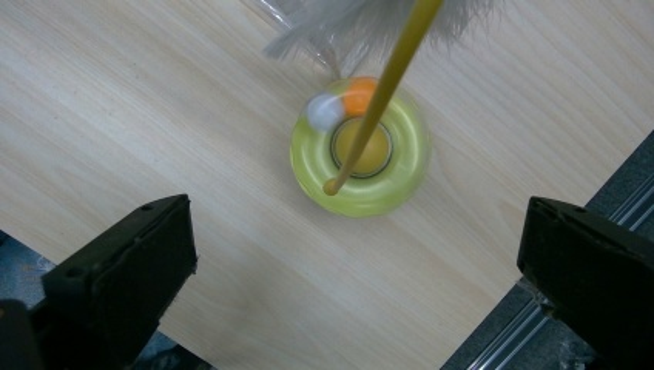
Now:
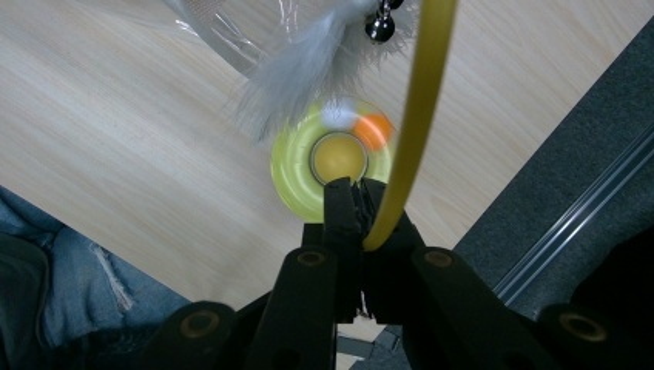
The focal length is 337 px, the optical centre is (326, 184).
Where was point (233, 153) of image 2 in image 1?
[237, 135]
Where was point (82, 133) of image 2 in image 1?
[28, 102]
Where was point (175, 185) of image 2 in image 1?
[155, 178]
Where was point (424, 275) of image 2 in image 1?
on the gripper
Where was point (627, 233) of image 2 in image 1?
out of view
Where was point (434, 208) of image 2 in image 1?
[502, 217]
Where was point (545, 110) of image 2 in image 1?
out of view
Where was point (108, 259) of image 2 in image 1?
hidden
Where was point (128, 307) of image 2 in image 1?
hidden
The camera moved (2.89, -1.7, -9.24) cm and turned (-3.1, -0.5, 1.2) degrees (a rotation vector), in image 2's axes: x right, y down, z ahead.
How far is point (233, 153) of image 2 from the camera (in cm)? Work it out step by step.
Match in image 1: (237, 135)
Lens distortion: small
Corrected for the turn = (237, 135) rotated by (3.1, 0.5, -1.2) degrees = (238, 118)
Shift in y = 118 - 153 = -35 px
Pixels from centre = 118 - 184 = -66 px
Depth = (focal length * move down - pixels from centre * move ahead) / shift = (337 * (-1.7) - (-66) * (-9.24)) / (-35) = (-572.9 - 609.84) / (-35) = -1182.74 / (-35) = 33.8 cm
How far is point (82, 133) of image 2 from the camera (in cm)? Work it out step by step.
Match in image 1: (28, 102)
Lens distortion: small
Corrected for the turn = (28, 102) rotated by (3.1, 0.5, -1.2) degrees = (27, 89)
Shift in x = 27 - 82 = -55 px
Pixels from centre = 27 - 326 = -299 px
Depth = (focal length * move right - pixels from centre * move ahead) / shift = (337 * 2.89 - (-299) * (-9.24)) / (-55) = (973.93 - 2762.76) / (-55) = -1788.83 / (-55) = 32.5 cm
